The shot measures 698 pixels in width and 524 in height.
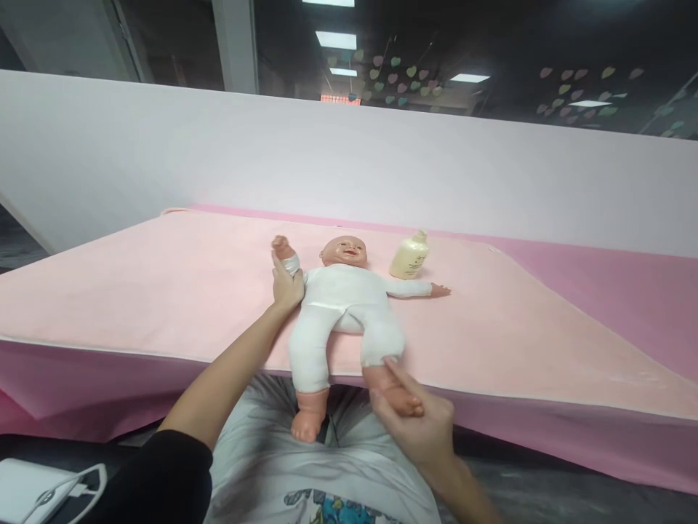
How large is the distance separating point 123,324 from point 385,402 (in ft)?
1.442

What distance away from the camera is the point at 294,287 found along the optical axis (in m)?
0.432

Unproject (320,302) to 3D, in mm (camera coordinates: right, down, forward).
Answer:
(-53, 96, 400)

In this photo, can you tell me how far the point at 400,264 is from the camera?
1.912 ft

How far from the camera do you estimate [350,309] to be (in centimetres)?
39.7

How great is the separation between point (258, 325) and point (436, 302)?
15.22 inches

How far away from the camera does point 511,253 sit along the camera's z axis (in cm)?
103.8

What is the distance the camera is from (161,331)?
13.94 inches

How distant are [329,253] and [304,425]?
0.391 meters

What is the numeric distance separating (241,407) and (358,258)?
0.476m

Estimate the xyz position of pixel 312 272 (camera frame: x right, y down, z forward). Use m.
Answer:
(-0.083, 0.032, 0.503)

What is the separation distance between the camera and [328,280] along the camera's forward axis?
1.560 feet

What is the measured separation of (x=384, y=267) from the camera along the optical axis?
2.151ft

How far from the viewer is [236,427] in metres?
0.401

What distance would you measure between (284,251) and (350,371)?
29.7cm

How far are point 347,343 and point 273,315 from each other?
14.3cm

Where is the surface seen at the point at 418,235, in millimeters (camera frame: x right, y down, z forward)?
(158, -81, 537)

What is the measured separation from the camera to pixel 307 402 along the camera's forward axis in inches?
11.46
